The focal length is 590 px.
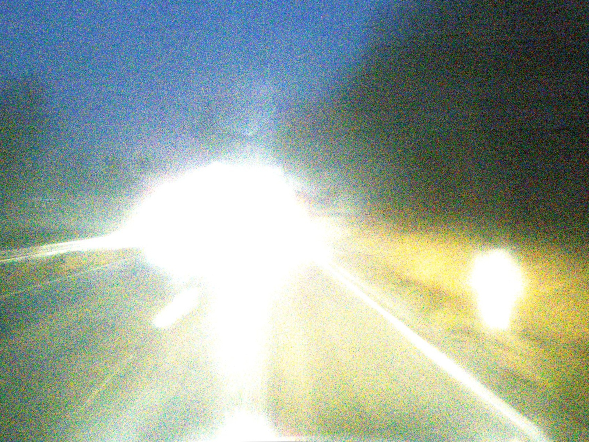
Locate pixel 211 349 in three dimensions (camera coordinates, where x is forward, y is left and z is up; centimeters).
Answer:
(707, 98, -146)

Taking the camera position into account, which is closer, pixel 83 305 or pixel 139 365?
pixel 139 365

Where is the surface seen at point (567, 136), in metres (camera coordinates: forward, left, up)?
(15.84, -7.25, 2.13)

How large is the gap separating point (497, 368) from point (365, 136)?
3336 cm

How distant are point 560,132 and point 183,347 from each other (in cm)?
1332

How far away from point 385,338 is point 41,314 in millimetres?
5283

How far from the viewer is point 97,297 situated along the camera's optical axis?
1117cm

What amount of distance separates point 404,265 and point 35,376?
11856mm

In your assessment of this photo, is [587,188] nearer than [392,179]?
Yes

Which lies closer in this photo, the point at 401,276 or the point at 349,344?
the point at 349,344

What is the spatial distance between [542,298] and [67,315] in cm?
705

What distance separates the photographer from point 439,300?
9.92 meters

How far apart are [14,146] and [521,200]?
22.3 meters

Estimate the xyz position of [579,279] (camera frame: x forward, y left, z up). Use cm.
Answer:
(828, -395, -78)

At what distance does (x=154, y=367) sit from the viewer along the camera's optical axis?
20.5 feet

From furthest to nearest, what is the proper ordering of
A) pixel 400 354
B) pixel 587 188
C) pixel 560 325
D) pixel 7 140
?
1. pixel 7 140
2. pixel 587 188
3. pixel 560 325
4. pixel 400 354

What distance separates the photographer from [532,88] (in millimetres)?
18214

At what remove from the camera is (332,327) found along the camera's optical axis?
27.4 ft

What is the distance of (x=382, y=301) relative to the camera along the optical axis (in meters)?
10.9

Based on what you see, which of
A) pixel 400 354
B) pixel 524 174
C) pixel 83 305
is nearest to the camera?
pixel 400 354

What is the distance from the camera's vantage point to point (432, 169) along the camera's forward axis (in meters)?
26.0

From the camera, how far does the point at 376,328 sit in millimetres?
8453

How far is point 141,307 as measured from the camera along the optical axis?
32.1 ft
